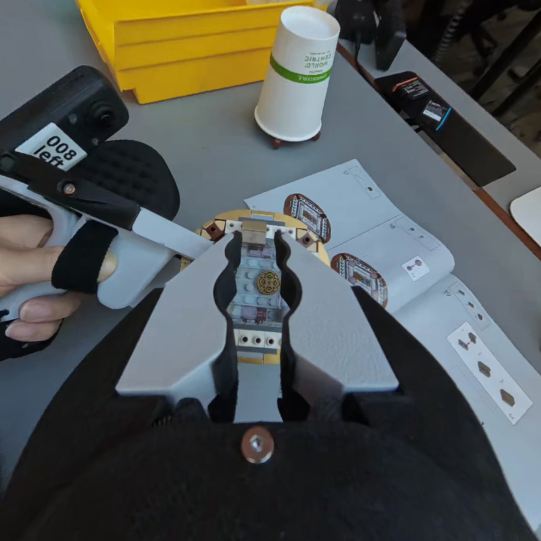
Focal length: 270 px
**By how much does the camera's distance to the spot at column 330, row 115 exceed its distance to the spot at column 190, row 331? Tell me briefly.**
Roughly 32.2 cm farther from the camera.

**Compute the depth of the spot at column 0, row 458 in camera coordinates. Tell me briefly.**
About 19.4 cm.

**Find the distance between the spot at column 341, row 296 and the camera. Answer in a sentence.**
The depth is 9.2 cm.

